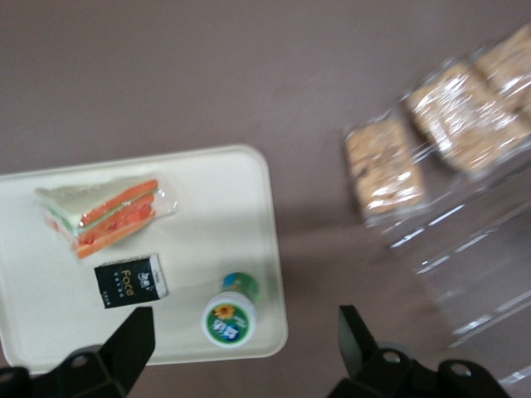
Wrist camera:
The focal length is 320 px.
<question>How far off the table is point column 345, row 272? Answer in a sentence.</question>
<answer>Its height is 0.0 centimeters.</answer>
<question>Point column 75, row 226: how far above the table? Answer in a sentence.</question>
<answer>It's 10.6 centimeters up.</answer>
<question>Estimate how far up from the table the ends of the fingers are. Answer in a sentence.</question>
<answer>The tips are 24.0 centimeters up.</answer>
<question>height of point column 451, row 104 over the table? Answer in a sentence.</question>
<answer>Its height is 3.3 centimeters.</answer>
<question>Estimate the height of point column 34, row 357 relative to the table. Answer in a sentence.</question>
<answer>Its height is 0.0 centimeters.</answer>
